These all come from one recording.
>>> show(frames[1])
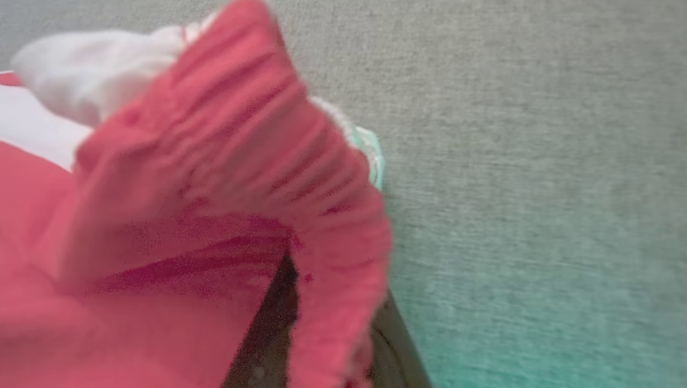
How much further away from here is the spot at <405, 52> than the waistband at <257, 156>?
0.084 metres
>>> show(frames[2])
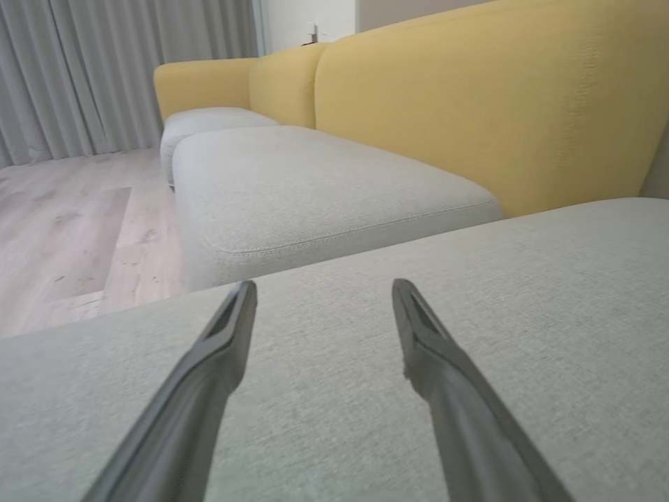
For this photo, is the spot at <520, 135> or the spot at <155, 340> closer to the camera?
the spot at <155, 340>
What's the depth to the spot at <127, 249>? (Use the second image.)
1.230 metres
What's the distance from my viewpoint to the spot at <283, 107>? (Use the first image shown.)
0.060 metres
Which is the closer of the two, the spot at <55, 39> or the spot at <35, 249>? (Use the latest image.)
the spot at <35, 249>
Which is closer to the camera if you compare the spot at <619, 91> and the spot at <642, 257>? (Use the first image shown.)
the spot at <642, 257>
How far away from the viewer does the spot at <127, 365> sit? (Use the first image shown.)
0.096 metres
